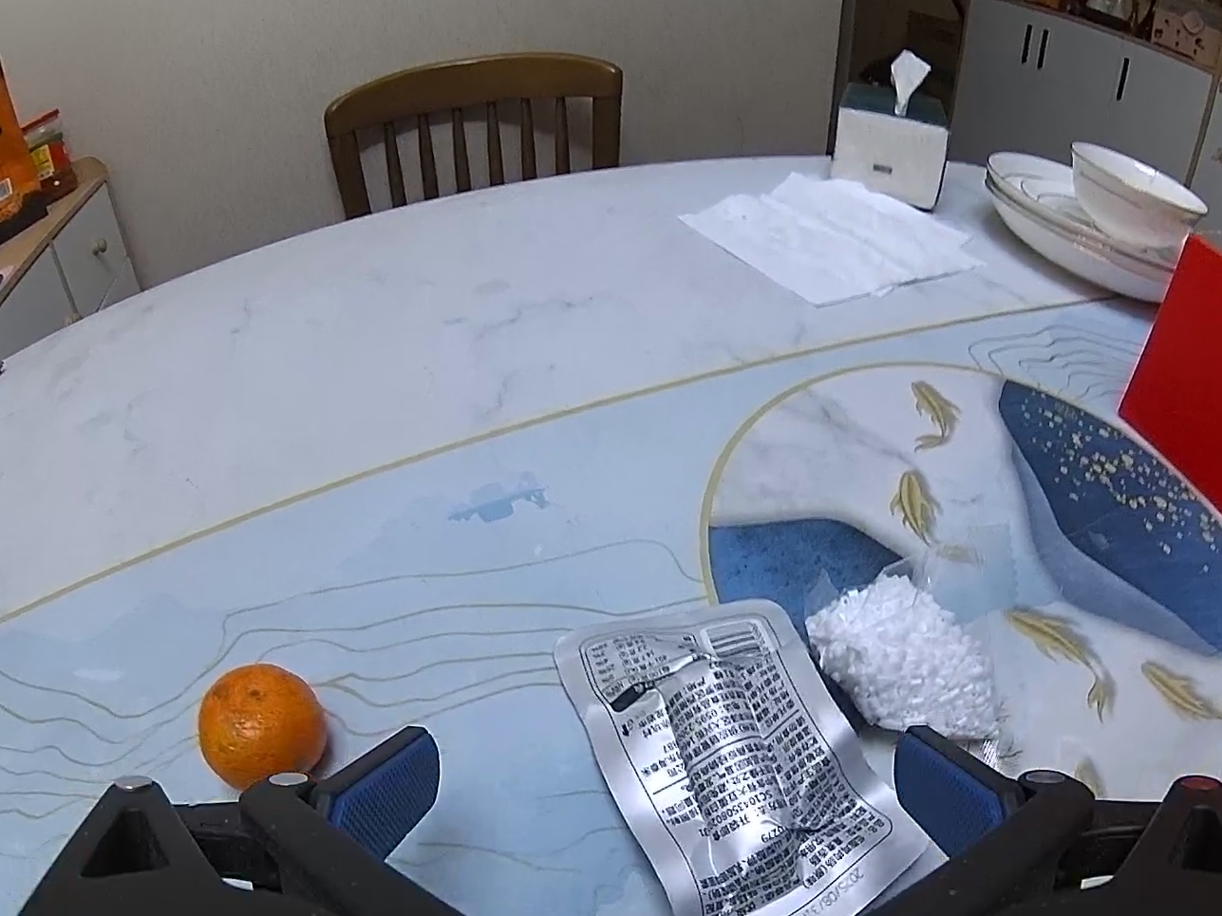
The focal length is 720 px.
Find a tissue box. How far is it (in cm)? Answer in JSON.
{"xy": [884, 151], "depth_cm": 45.8}
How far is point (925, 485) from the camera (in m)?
0.268
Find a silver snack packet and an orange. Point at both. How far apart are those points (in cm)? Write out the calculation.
Silver snack packet: at (736, 772), depth ≈ 16.9 cm
Orange: at (261, 725), depth ≈ 16.0 cm
Gap in the image plane ≈ 12.2 cm
Depth gap = 16.9 − 16.0 = 0.9 cm
Distance = √(gap in the image plane² + depth gap²) = √(12.2² + 0.9²) = 12.2 cm
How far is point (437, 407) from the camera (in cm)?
29.3
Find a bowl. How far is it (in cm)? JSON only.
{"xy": [1142, 207], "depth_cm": 36.0}
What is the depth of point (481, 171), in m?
1.004
